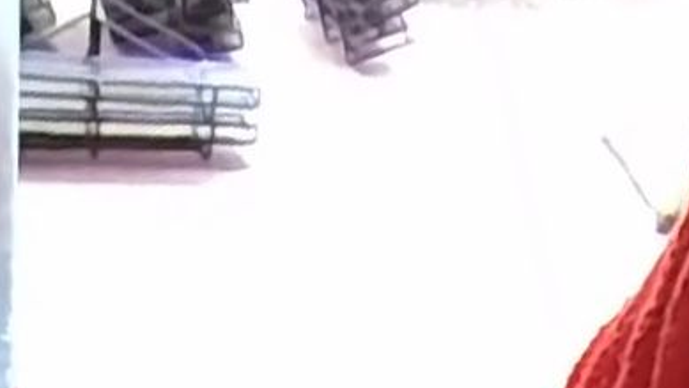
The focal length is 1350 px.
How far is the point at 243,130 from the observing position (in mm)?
2827

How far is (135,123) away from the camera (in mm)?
2745

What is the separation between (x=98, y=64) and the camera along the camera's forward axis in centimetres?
284.4

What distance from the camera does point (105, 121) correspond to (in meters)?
2.723

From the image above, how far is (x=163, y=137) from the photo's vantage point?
9.017 feet

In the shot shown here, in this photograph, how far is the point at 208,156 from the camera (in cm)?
275.1
